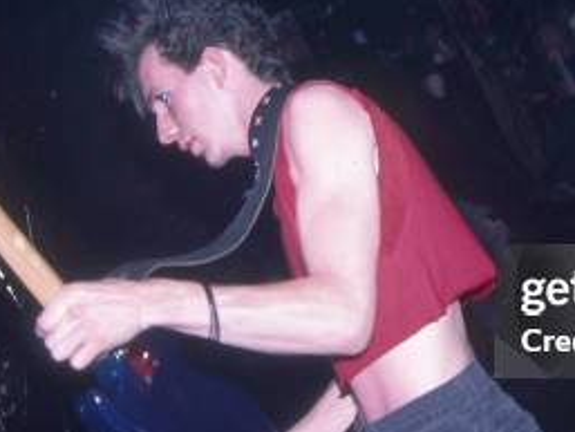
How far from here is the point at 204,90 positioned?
7.16 ft

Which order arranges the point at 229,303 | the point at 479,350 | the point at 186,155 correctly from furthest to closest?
the point at 186,155, the point at 479,350, the point at 229,303

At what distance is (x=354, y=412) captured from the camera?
7.36ft

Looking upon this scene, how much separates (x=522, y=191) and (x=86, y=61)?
3.17 meters

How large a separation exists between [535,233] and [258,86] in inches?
186

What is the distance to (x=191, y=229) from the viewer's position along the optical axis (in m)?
5.76

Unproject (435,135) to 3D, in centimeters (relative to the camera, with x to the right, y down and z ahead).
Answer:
(99, -54, 651)

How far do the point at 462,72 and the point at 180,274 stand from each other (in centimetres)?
269

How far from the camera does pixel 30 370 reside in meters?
5.33

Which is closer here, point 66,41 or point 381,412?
point 381,412

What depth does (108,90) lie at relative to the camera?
219 inches

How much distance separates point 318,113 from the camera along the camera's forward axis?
1836 mm

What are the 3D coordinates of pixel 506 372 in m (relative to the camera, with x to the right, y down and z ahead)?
(1.21, 0.86, 5.36)

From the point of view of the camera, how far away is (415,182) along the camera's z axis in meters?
1.92

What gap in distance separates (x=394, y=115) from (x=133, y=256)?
2118mm

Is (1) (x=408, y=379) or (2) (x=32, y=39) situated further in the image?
(2) (x=32, y=39)

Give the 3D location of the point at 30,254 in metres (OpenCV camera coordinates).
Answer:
(-0.57, 0.08, 2.26)

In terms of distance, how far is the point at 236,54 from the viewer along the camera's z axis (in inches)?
86.3

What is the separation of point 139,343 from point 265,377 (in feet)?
11.8

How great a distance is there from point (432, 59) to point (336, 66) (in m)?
0.76

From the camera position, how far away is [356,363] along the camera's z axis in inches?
76.1

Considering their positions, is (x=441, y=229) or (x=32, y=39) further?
(x=32, y=39)

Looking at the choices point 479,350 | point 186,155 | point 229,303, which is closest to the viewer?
point 229,303
